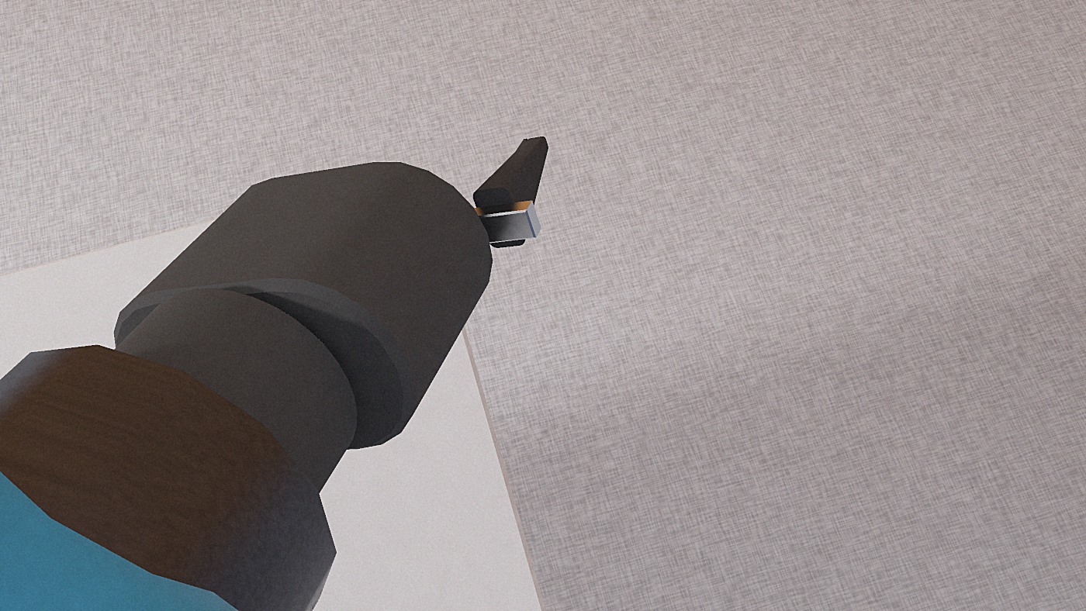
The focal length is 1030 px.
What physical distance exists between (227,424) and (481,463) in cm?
26.1

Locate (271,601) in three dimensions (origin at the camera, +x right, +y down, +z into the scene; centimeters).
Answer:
(-4.9, 5.4, 18.7)

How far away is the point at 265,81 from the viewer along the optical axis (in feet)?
4.499

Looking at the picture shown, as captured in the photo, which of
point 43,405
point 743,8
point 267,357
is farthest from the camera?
point 743,8

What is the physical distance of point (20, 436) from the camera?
0.571 ft

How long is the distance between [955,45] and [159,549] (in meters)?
1.417

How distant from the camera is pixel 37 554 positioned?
0.495ft

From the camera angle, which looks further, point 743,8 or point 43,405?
point 743,8

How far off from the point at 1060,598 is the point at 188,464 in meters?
1.153

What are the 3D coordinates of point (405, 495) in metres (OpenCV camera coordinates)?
(-0.059, 0.082, 0.439)

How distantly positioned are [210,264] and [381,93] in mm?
1156

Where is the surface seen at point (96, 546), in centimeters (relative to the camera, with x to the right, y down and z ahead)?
(-7.1, 3.8, 16.2)

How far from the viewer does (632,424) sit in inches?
46.69

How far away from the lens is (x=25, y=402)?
7.16 inches

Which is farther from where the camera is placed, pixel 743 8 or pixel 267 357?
pixel 743 8

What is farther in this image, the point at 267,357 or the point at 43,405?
the point at 267,357

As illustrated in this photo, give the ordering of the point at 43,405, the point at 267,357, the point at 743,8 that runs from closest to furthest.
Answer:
the point at 43,405 < the point at 267,357 < the point at 743,8

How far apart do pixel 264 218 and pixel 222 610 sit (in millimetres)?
120

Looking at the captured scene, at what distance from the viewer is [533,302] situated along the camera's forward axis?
1245mm

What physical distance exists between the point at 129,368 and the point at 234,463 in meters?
0.027

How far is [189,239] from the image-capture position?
487 millimetres

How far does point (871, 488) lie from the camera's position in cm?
115.4

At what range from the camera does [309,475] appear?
0.220 meters
